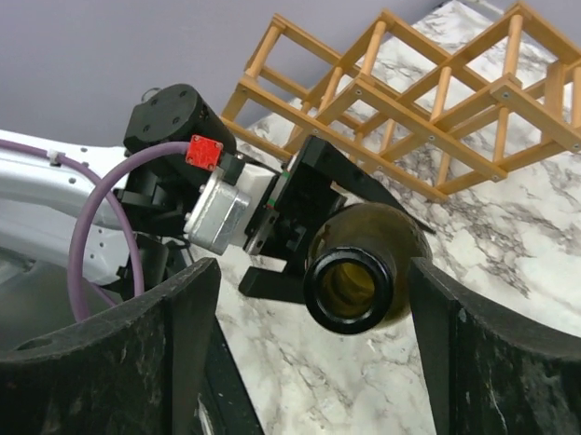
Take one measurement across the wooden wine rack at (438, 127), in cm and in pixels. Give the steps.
Actual size: about 22.1 cm
Opposite edges: (402, 21), (412, 188)
Size in pixels = sqrt((412 - 402)^2 + (188 - 21)^2) = 167 px
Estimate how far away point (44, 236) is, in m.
0.445
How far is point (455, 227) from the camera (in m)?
0.584
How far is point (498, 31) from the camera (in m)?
0.457
